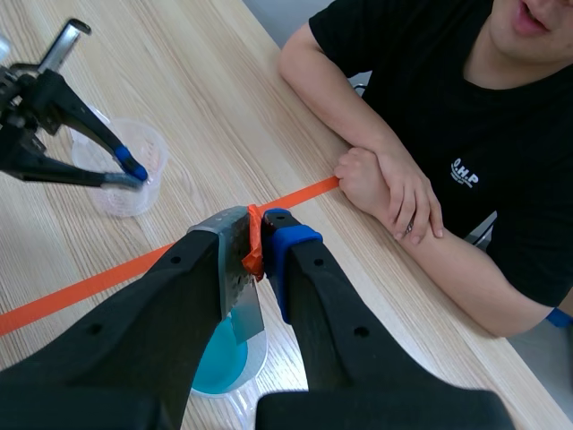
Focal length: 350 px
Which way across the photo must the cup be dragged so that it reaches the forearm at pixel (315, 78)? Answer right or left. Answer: right
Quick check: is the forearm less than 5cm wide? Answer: no
